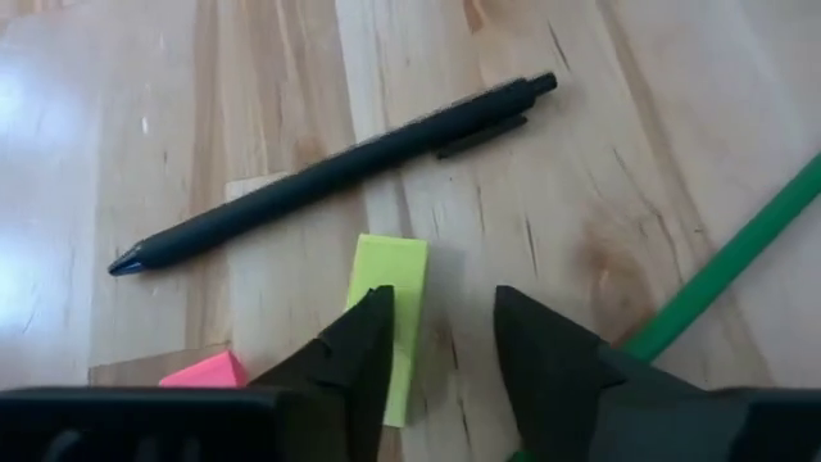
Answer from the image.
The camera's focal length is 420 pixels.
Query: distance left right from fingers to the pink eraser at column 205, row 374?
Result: left: 6.6 centimetres
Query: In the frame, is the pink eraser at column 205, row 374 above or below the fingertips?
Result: below
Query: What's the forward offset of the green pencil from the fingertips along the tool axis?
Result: about 0.5 centimetres
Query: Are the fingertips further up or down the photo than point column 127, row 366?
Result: up
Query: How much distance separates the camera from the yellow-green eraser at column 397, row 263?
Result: about 11.2 centimetres
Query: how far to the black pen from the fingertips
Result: about 5.3 centimetres
